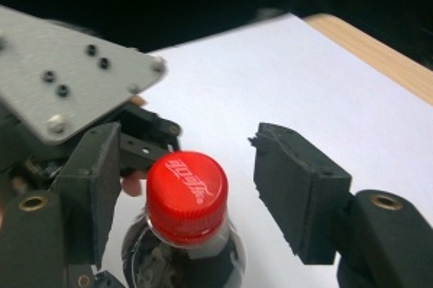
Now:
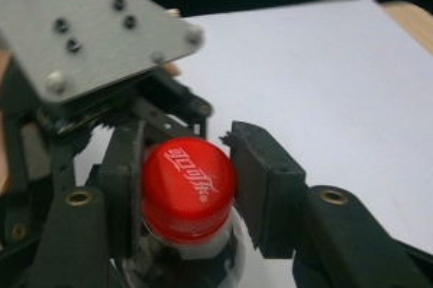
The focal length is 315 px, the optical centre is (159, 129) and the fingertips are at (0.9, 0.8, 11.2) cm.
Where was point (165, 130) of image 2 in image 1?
[144, 155]
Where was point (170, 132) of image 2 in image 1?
[148, 156]
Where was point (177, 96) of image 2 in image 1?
[147, 122]
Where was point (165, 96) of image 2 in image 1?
[137, 125]
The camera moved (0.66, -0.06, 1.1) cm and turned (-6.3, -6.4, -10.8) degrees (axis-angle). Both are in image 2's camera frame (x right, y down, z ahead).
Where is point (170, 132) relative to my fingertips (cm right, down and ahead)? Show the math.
Same point in image 1: (148, 156)
Lens distortion: small
Corrected for the turn = (148, 156) rotated by (6.3, 6.4, 10.8) degrees = (181, 122)
Shift in x = 181 - 170 = 11 px
Pixels from centre = 181 - 159 = 22 px
Depth = (focal length * move right - pixels from centre * move ahead) / shift = (315 * 0.66 - 22 * 1.1) / 11 = (207.9 - 24.2) / 11 = 183.7 / 11 = 16.7 cm
Right of the camera = (x - centre x) * depth / focal length = (170 - 159) * 16.7 / 315 = 0.6 cm
Down from the camera = (y - centre y) * depth / focal length = (132 - 129) * 16.7 / 315 = 0.2 cm
Offset = (right, down, depth) - fingertips = (0.6, 0.2, 16.7) - (0.9, 0.8, 11.2) = (-0.3, -0.6, 5.5) cm
Between the fingers? no
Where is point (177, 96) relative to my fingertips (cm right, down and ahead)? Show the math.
Same point in image 1: (147, 122)
Lens distortion: small
Corrected for the turn = (147, 122) rotated by (6.3, 6.4, 10.8) degrees = (187, 88)
Shift in x = 187 - 177 = 10 px
Pixels from centre = 187 - 159 = 28 px
Depth = (focal length * move right - pixels from centre * move ahead) / shift = (315 * 0.66 - 28 * 1.1) / 10 = (207.9 - 30.8) / 10 = 177.1 / 10 = 17.7 cm
Right of the camera = (x - centre x) * depth / focal length = (177 - 159) * 17.7 / 315 = 1.0 cm
Down from the camera = (y - centre y) * depth / focal length = (96 - 129) * 17.7 / 315 = -1.9 cm
Offset = (right, down, depth) - fingertips = (1.0, -1.9, 17.7) - (0.9, 0.8, 11.2) = (0.1, -2.7, 6.5) cm
Between the fingers? no
